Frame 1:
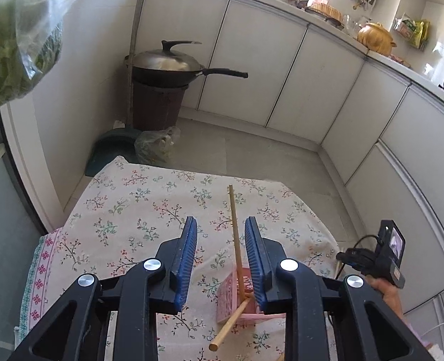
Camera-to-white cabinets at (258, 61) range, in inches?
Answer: 38.5 in
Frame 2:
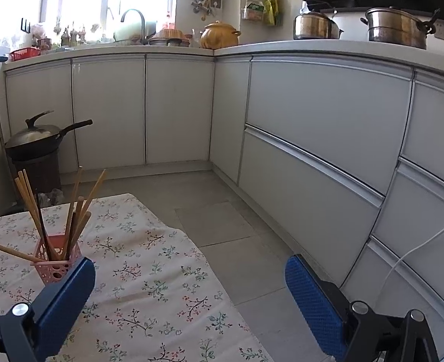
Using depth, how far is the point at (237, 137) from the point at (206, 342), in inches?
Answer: 39.2 in
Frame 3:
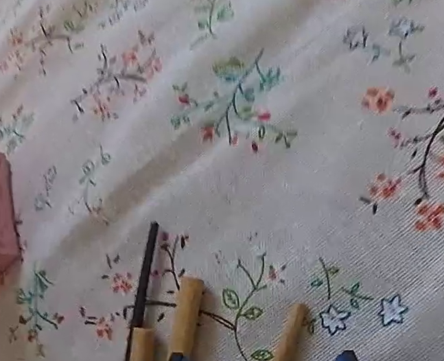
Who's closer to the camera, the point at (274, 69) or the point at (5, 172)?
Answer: the point at (274, 69)
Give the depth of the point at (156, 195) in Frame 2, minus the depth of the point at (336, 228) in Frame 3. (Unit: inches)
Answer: 43.6 in
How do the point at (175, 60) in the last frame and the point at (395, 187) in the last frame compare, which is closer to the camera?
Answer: the point at (395, 187) in the last frame
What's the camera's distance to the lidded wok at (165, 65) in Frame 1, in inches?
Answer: 28.4 in
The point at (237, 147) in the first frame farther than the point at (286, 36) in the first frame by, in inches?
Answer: 12.2 in
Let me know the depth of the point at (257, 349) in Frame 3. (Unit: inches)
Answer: 5.2 in
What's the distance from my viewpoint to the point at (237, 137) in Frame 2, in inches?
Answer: 46.4 in
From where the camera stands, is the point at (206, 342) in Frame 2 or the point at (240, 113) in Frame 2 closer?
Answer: the point at (206, 342) in Frame 2
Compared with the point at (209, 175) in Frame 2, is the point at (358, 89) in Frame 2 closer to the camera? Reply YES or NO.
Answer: YES
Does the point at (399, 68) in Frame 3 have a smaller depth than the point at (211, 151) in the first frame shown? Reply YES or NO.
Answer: YES
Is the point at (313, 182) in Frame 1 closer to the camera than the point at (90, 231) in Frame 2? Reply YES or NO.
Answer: NO
